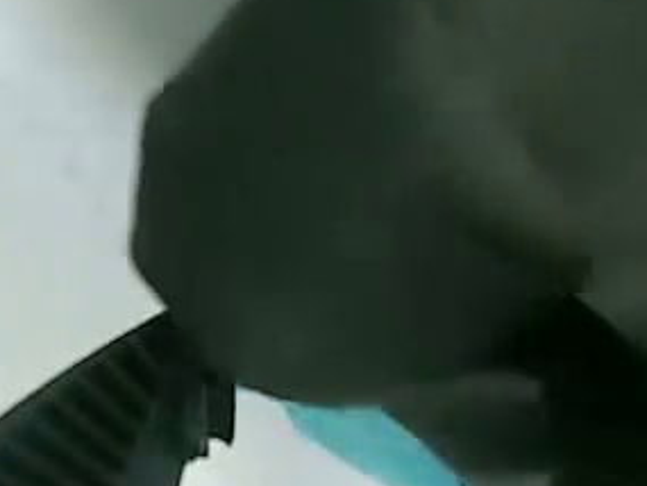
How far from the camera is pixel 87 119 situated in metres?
0.186

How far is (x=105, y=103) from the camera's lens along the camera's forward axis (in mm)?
185

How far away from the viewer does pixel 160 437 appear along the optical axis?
110 millimetres

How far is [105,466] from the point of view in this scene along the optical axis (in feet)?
0.327

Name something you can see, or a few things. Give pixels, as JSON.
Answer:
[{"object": "dark shirt", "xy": [636, 26]}]

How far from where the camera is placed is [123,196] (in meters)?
0.191
